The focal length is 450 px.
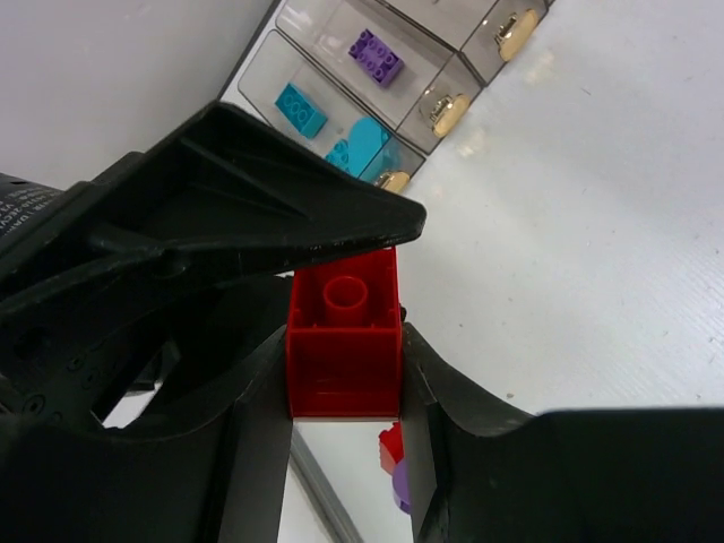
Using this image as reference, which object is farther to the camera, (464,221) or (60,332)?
(464,221)

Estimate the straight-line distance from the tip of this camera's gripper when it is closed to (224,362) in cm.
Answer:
5.2

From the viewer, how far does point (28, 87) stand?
53.8cm

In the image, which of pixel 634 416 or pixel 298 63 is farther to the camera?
pixel 298 63

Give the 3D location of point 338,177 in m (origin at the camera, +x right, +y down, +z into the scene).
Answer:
(-0.008, -0.033, 0.149)

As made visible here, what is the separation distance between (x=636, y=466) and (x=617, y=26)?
0.420m

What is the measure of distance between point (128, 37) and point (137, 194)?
22.68 inches

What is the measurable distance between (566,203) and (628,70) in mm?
109

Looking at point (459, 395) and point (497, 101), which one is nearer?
point (459, 395)

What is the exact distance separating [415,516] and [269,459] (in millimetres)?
34

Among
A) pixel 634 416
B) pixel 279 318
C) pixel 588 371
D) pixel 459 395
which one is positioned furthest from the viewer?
pixel 588 371

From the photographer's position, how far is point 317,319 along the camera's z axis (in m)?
0.140

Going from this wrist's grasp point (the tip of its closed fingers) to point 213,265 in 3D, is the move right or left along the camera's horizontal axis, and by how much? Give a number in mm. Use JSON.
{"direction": "left", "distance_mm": 35}

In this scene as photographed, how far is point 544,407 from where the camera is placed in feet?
1.159

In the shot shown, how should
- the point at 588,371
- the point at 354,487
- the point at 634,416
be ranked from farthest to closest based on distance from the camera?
the point at 354,487
the point at 588,371
the point at 634,416

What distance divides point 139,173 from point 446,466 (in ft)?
0.359

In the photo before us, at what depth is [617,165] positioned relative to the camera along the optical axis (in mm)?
340

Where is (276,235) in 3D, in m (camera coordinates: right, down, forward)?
(-0.025, -0.011, 0.126)

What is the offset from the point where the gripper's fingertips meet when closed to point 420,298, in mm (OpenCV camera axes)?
(58, 3, 273)

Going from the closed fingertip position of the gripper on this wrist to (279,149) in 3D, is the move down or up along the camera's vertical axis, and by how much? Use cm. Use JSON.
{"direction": "up", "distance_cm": 6.1}

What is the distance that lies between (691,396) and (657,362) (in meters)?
0.029

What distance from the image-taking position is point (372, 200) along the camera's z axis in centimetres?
14.4

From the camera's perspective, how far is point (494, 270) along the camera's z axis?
385 mm

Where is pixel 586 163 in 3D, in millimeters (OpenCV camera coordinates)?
(176, -88, 352)

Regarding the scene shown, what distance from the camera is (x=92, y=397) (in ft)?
0.459

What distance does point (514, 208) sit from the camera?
0.380 metres

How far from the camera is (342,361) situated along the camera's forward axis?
125 millimetres
